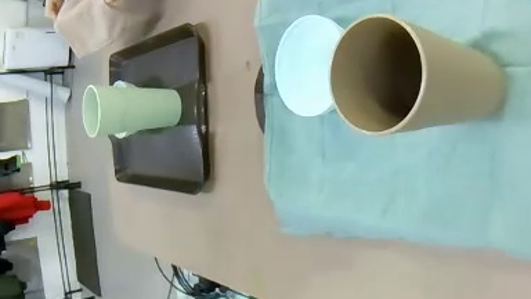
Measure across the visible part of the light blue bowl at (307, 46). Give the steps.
Physical size: about 11.4 cm
Edge pixels: (299, 115), (312, 15)
Size in pixels = sqrt((312 - 299)^2 + (115 - 15)^2) = 101 px
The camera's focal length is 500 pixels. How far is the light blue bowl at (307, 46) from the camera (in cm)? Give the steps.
Distance = focal length * physical size / size in pixels = 500 * 11.4 / 101 = 56.4 cm
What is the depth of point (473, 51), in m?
0.379
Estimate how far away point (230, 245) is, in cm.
80.6
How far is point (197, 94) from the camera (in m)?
0.778
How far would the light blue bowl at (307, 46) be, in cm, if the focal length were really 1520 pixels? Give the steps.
Distance = focal length * physical size / size in pixels = 1520 * 11.4 / 101 = 171.6 cm
